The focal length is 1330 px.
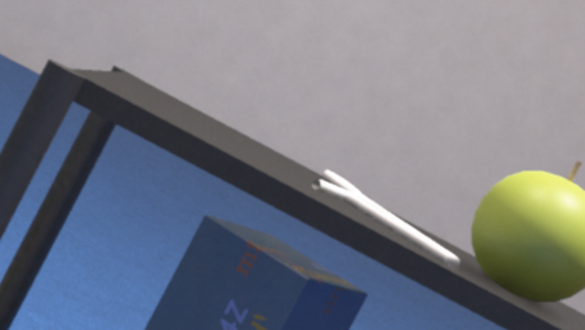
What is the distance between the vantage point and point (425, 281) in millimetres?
541

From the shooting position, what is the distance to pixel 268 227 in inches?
112.22

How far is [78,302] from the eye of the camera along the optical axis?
1350 mm

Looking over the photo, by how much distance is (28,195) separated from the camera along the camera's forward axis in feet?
5.85

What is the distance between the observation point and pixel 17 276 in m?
0.73

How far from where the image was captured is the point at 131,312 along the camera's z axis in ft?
4.68

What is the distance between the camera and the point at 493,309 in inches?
21.35

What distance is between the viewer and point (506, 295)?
567 mm
